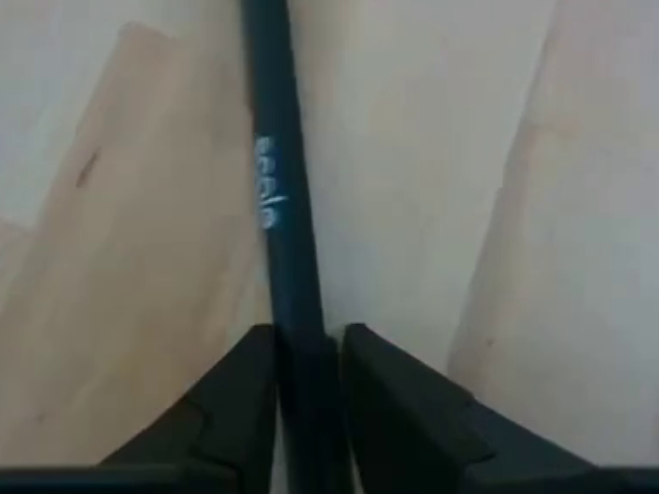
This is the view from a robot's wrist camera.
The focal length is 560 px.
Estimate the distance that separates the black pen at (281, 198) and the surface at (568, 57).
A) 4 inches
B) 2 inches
B
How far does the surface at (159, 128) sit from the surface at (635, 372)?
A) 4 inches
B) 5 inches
A
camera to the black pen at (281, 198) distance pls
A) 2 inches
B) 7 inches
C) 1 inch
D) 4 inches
D
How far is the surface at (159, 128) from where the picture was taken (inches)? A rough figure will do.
4 inches
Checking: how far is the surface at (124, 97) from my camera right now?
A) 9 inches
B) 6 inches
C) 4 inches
C
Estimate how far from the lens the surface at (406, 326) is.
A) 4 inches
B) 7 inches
A
